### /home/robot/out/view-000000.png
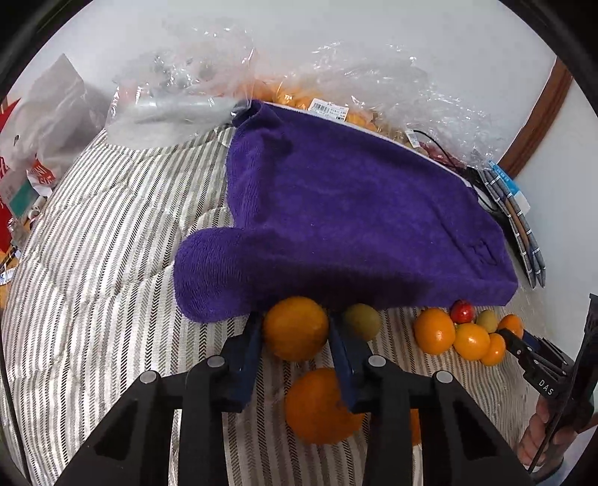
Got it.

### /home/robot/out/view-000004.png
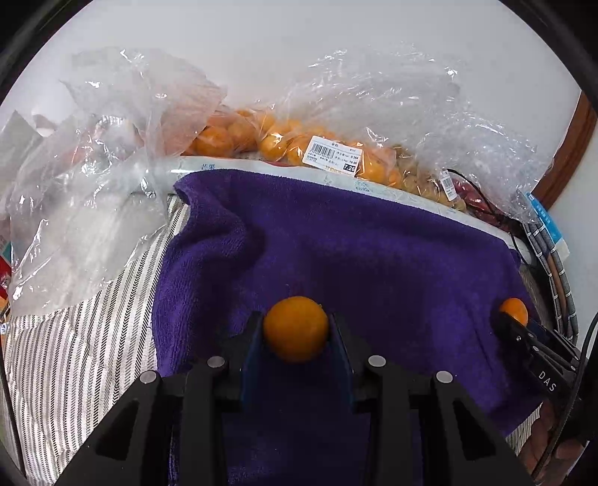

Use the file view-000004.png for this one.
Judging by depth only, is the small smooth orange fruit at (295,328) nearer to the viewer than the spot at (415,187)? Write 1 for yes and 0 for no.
1
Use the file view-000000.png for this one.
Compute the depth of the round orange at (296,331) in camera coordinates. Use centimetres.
10.4
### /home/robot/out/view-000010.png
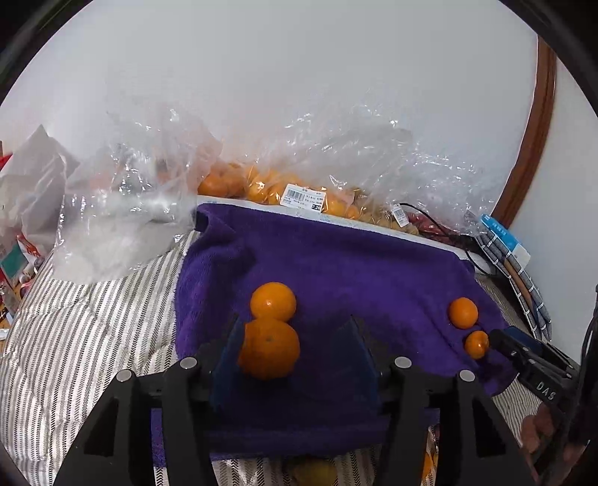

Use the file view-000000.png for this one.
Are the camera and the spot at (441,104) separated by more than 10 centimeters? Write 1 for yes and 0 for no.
1
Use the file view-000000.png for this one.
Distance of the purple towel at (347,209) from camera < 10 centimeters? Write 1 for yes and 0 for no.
0
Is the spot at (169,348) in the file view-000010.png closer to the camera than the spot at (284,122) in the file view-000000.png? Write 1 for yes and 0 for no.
1
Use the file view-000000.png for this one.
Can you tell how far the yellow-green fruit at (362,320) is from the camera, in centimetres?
12.7
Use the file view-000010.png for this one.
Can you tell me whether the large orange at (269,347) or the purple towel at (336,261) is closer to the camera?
large orange
